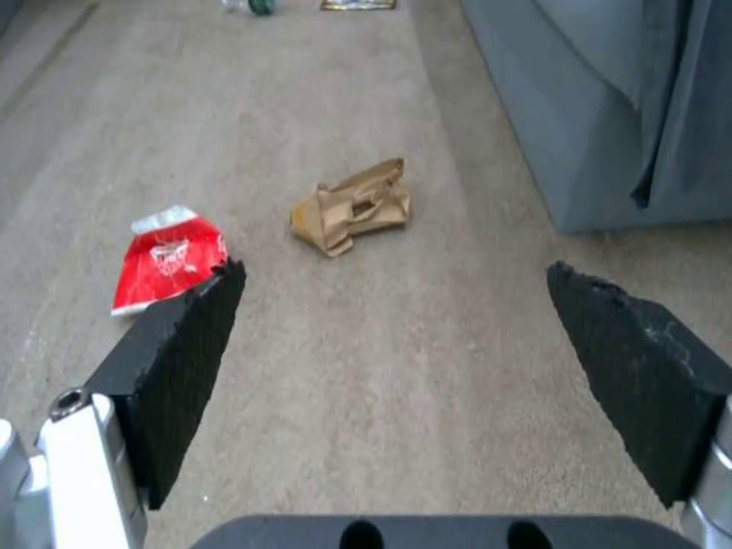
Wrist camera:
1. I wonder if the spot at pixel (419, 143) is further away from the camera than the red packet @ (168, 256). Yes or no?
Yes
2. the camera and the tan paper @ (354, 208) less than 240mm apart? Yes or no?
No
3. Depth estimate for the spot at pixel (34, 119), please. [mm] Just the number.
806
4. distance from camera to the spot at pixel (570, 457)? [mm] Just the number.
368
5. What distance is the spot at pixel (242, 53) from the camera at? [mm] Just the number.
891
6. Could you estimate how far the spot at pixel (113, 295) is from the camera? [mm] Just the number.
524
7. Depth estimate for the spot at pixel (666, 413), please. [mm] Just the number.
79
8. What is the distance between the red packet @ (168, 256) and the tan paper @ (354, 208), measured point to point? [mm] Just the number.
259
